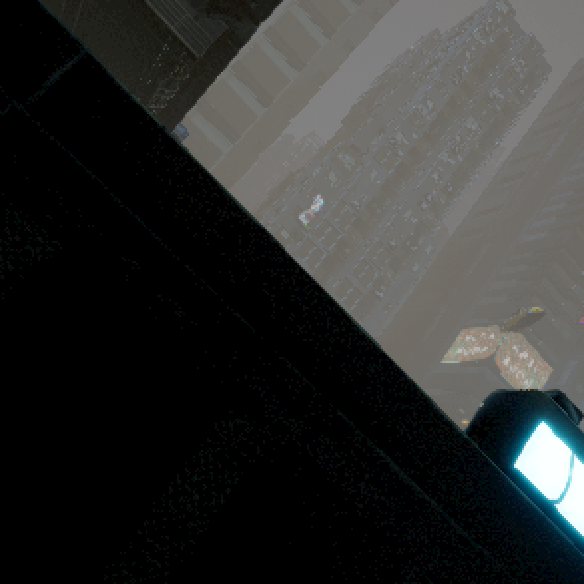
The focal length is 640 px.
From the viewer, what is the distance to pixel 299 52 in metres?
72.9

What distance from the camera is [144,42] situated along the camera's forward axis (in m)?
13.0

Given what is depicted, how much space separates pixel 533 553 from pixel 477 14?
299ft

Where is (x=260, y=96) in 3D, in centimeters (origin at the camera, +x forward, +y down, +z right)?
(6968, -2065, -371)

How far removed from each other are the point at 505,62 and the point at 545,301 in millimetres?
29941

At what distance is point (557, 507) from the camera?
2796 mm

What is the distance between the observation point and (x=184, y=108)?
1552 cm

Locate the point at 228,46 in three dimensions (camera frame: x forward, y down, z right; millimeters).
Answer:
(12890, -4802, -1314)

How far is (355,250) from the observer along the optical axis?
7174cm

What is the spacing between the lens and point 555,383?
81.9 metres

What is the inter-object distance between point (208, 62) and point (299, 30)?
64321mm

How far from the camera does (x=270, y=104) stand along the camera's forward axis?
70.2m

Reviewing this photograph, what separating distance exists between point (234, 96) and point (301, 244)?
679 inches

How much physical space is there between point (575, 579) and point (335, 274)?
222 ft

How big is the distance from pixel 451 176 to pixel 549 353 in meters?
25.7

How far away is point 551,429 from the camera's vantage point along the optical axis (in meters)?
2.86

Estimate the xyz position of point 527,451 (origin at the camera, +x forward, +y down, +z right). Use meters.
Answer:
(2.76, 0.68, 0.97)

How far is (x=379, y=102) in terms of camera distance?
273ft
